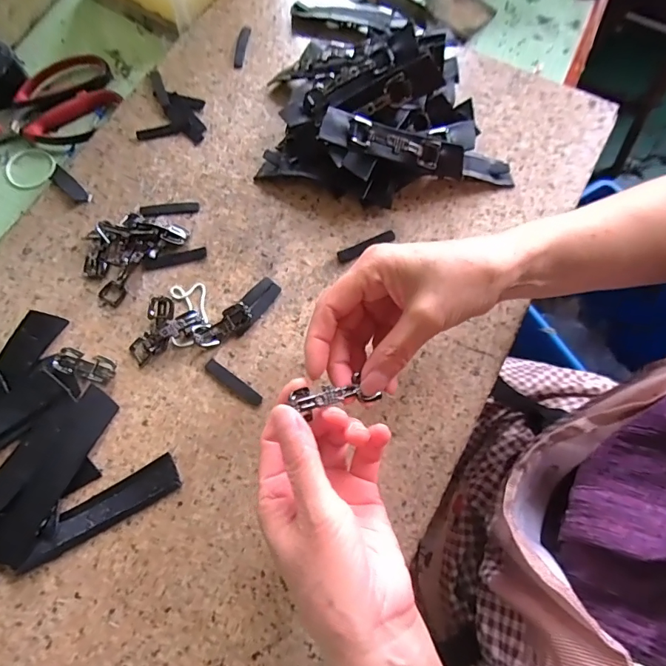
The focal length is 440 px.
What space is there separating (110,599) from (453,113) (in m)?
0.428

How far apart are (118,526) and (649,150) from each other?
5.544 ft

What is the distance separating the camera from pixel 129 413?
306mm

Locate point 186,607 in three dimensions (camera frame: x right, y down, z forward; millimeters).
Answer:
(-91, 170, 269)

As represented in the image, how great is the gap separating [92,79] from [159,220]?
7.99 inches

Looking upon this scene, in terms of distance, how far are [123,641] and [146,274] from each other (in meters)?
0.245

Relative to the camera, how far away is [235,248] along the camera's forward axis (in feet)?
1.130

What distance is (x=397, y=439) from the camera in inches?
11.73

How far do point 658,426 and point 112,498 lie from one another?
31.8 cm

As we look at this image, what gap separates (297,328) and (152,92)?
0.262 metres

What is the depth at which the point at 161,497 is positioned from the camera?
0.944 ft

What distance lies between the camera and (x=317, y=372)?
0.247 meters

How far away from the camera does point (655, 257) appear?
29.0cm

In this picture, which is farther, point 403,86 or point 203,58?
point 203,58

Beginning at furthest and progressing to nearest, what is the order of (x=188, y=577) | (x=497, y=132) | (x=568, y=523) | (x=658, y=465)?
(x=497, y=132) → (x=188, y=577) → (x=568, y=523) → (x=658, y=465)

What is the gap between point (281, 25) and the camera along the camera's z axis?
0.416 m

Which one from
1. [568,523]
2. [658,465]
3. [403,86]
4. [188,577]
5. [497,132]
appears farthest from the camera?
[497,132]

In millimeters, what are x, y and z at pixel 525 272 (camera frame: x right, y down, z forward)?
(109, -34, 248)

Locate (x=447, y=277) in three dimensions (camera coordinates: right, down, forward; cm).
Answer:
(6.1, -2.9, 23.3)

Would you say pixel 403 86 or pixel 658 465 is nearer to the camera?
pixel 658 465

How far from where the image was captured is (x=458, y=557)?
35.7 cm

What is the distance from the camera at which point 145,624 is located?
0.874ft

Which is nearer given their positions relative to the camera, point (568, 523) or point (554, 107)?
point (568, 523)
